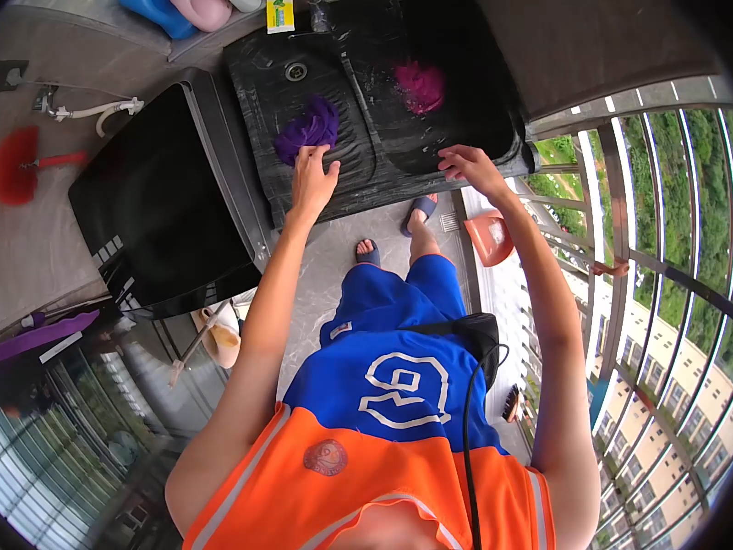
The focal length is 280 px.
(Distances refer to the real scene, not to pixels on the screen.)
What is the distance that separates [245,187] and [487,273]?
1.219m

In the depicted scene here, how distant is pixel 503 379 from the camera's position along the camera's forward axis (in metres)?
1.561

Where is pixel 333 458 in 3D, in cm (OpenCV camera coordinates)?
(-2.5, 15.6, 20.3)

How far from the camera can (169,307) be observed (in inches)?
35.36

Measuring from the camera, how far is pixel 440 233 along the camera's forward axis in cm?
142.2

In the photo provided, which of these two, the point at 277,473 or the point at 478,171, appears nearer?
the point at 277,473

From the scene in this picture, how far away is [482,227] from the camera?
4.220ft

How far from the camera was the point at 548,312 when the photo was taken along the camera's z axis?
327mm

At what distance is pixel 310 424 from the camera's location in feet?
0.778

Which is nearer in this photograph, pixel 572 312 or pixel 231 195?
pixel 572 312

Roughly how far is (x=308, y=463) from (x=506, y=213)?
40.1 centimetres

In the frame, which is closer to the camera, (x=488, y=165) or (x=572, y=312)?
(x=572, y=312)

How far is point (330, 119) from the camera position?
1.908 ft

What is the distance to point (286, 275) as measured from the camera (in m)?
0.410

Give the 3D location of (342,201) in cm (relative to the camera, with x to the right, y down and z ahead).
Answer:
(-5.2, -16.7, 62.6)

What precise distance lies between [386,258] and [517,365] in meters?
1.070

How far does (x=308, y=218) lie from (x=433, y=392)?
31.4 centimetres

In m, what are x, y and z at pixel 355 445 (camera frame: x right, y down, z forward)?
(-0.007, 0.155, 0.224)

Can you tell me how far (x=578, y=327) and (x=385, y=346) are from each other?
30.3 centimetres

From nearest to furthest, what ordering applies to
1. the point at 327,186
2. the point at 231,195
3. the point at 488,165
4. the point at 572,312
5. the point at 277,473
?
the point at 277,473 → the point at 572,312 → the point at 488,165 → the point at 327,186 → the point at 231,195

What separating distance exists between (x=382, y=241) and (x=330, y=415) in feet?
4.052

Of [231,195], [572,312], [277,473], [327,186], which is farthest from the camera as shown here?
[231,195]

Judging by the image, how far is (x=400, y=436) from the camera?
9.59 inches
